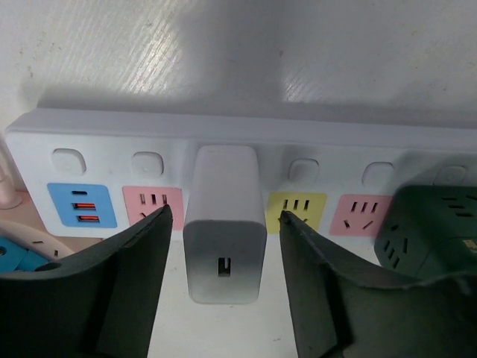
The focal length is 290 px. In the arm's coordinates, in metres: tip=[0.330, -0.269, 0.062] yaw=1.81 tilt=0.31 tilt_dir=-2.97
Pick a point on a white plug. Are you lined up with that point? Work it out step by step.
White plug: pixel (224, 227)
Where the gripper would land: (225, 215)
Offset right in the image ≈ 0.001 m
Offset up in the image ≈ 0.024 m, ignoring height (the point only appears below the landing spot because of the viewpoint)
Image right, in the arm's axes = (cos(yaw), sin(yaw)) = (cos(1.81), sin(1.81)) = (-0.237, 0.972)
Image up, in the arm's axes = (-sin(yaw), cos(yaw)) = (-0.972, -0.237)
Move = offset right × image right + offset up × image up = 0.001 × (-0.237, 0.972) + 0.024 × (-0.972, -0.237) = (-0.024, -0.005) m
New position = tip + move = (0.330, -0.269) + (-0.024, -0.005) = (0.306, -0.274) m
Length of the move = √((-0.024)² + (-0.005)²) = 0.025 m
Lined up (within 0.02 m)? 0.025 ≥ 0.02, so no
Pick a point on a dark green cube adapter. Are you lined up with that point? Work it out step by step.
Dark green cube adapter: pixel (426, 239)
Where the gripper would land: (225, 215)
Offset right in the image ≈ 0.097 m
Offset up in the image ≈ -0.003 m
Image right, in the arm's axes = (cos(yaw), sin(yaw)) = (cos(1.81), sin(1.81)) = (-0.237, 0.972)
Image up, in the arm's axes = (-sin(yaw), cos(yaw)) = (-0.972, -0.237)
Move = offset right × image right + offset up × image up = 0.097 × (-0.237, 0.972) + (-0.003) × (-0.972, -0.237) = (-0.020, 0.095) m
New position = tip + move = (0.330, -0.269) + (-0.020, 0.095) = (0.310, -0.174) m
Length of the move = √((-0.020)² + 0.095²) = 0.097 m
Lined up (within 0.02 m)? 0.097 ≥ 0.02, so no
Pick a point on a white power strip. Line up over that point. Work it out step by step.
White power strip: pixel (131, 153)
Where the gripper would land: (225, 215)
Offset right in the image ≈ -0.048 m
Offset up in the image ≈ 0.027 m
Image right, in the arm's axes = (cos(yaw), sin(yaw)) = (cos(1.81), sin(1.81)) = (-0.237, 0.972)
Image up, in the arm's axes = (-sin(yaw), cos(yaw)) = (-0.972, -0.237)
Move = offset right × image right + offset up × image up = -0.048 × (-0.237, 0.972) + 0.027 × (-0.972, -0.237) = (-0.015, -0.053) m
New position = tip + move = (0.330, -0.269) + (-0.015, -0.053) = (0.315, -0.322) m
Length of the move = √((-0.015)² + (-0.053)²) = 0.055 m
Already lined up (within 0.02 m)? 0.055 ≥ 0.02, so no
